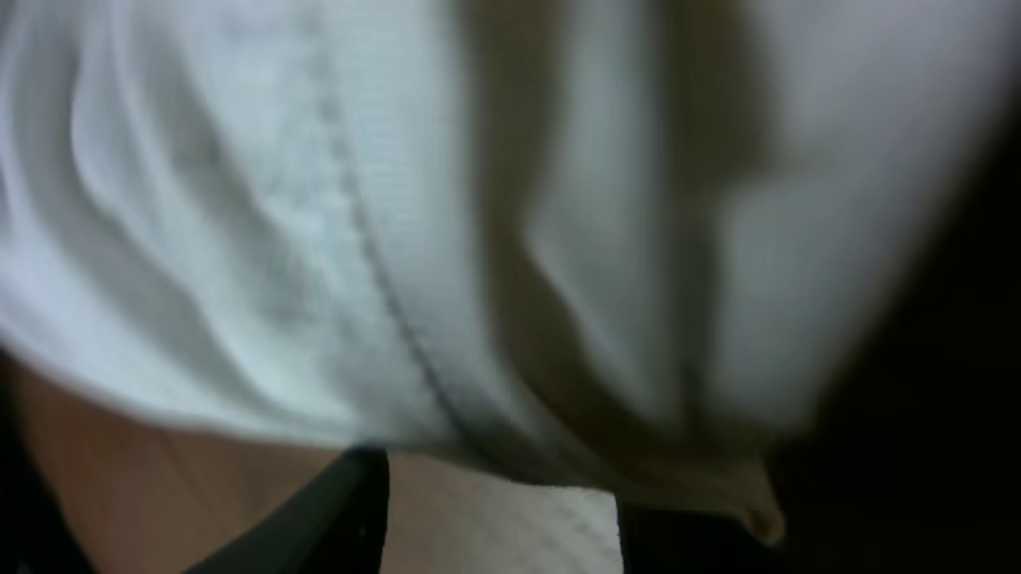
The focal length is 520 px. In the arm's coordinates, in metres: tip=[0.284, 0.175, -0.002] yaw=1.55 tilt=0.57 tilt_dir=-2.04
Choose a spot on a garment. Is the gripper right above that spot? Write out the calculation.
Garment: at (508, 236)
Where the gripper would land: (527, 453)
Offset right in the picture ≈ -0.007 m
Offset up in the picture ≈ 0.043 m
Picture right, in the arm's axes = (cos(yaw), sin(yaw)) = (cos(1.55), sin(1.55)) = (0.021, 1.000)
Picture up, in the arm's axes = (-sin(yaw), cos(yaw)) = (-1.000, 0.021)
Move = offset right * picture right + offset up * picture up = -0.007 * (0.021, 1.000) + 0.043 * (-1.000, 0.021) = (-0.043, -0.006) m
Target = tip + move = (0.284, 0.175) + (-0.043, -0.006) = (0.241, 0.169) m
Length of the move = sqrt((-0.043)^2 + (-0.006)^2) = 0.043 m
Lined up (within 0.02 m)? 0.043 >= 0.02, so no
